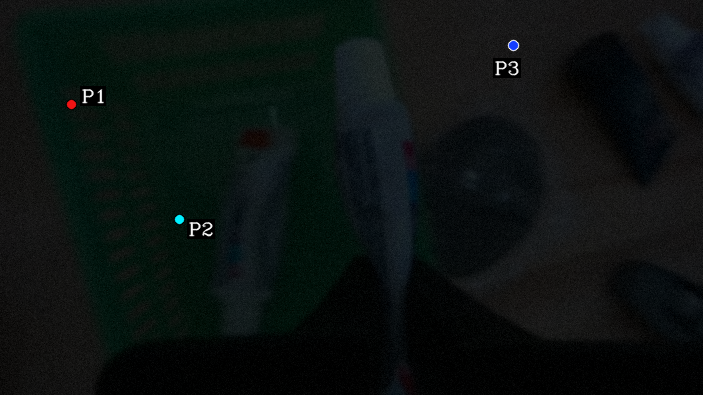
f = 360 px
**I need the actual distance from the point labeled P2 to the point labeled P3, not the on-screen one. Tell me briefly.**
Somewhere around 20.8 cm.

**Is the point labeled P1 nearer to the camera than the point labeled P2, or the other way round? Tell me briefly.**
The point labeled P1, by the look of it.

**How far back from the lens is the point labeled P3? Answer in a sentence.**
It's about 20.9 cm away.

